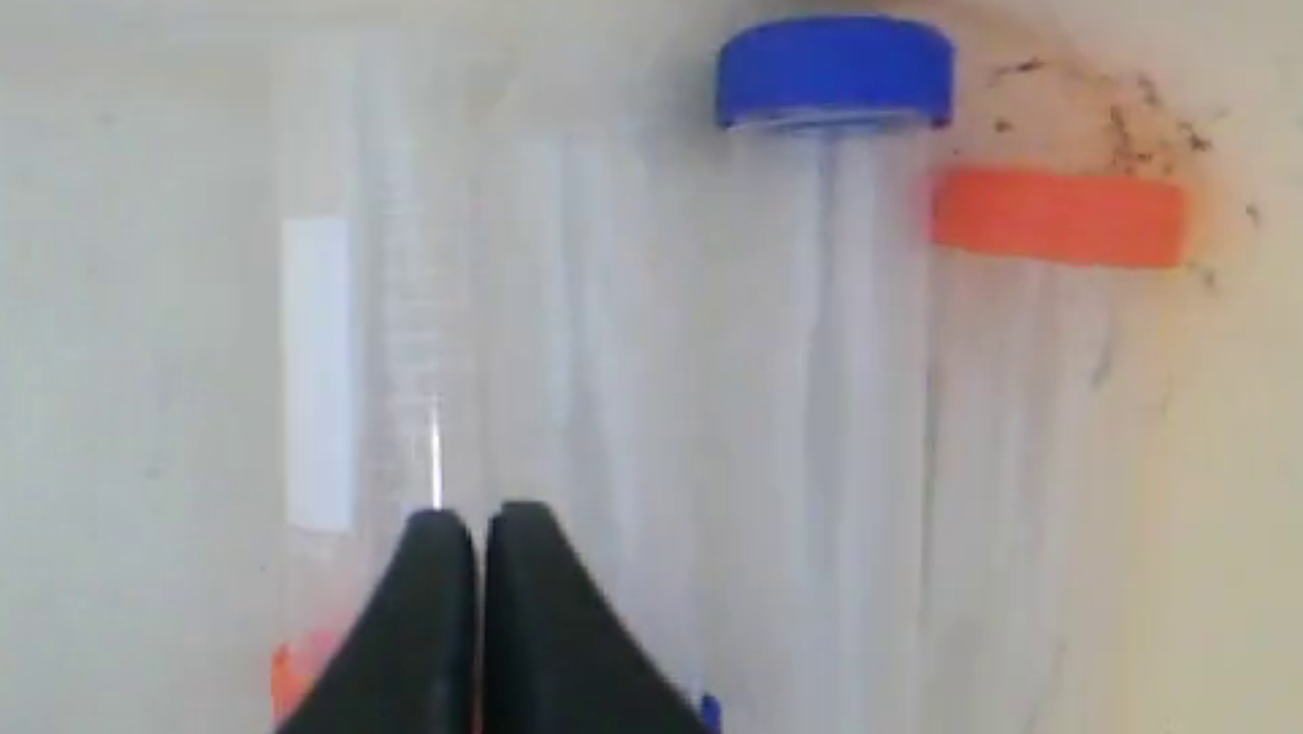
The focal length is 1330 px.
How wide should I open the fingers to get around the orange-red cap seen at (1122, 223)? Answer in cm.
About 1.3 cm across.
